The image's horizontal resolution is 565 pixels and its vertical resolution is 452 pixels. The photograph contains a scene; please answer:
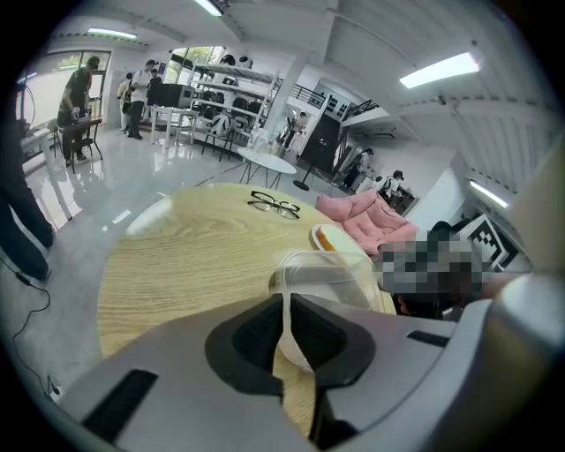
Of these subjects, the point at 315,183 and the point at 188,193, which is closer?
the point at 188,193

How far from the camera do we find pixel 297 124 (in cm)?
404.6

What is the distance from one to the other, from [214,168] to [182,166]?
50.3cm

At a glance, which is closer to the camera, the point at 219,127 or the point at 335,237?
the point at 335,237

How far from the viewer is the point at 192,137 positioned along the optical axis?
2.27m

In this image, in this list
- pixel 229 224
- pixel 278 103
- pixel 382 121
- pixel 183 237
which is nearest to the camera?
pixel 183 237

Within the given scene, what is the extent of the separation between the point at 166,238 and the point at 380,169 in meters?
4.76

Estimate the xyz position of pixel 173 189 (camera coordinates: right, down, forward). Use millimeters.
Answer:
(-1224, -419, 1214)

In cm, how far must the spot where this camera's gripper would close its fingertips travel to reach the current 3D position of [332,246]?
20.5

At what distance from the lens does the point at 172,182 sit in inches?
50.38

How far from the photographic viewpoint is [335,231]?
33.7 centimetres

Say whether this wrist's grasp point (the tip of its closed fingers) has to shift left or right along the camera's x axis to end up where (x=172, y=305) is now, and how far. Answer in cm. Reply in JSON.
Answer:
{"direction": "left", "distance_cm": 13.8}

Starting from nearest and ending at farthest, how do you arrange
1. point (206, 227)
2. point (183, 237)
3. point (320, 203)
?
1. point (183, 237)
2. point (206, 227)
3. point (320, 203)

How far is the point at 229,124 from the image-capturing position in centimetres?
190.3

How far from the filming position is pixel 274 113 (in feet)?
7.55

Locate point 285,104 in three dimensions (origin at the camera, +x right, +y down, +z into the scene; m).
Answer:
(0.052, -2.616, 2.257)

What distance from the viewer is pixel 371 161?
12.287 ft

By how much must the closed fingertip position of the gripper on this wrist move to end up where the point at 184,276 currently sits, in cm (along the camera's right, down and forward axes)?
(-13.8, 1.2, 3.5)

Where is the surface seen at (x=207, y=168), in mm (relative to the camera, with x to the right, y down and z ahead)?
(-1172, -915, 1819)

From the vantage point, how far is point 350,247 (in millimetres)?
314

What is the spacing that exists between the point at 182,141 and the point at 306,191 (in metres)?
3.03

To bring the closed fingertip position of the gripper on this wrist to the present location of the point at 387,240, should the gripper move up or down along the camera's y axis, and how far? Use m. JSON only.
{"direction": "down", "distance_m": 0.058}

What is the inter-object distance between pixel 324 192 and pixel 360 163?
72.68 inches

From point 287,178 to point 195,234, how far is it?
2.92 metres

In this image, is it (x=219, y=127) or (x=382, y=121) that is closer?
(x=219, y=127)

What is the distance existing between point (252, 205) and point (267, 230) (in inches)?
3.39

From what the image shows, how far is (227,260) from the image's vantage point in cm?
19.0
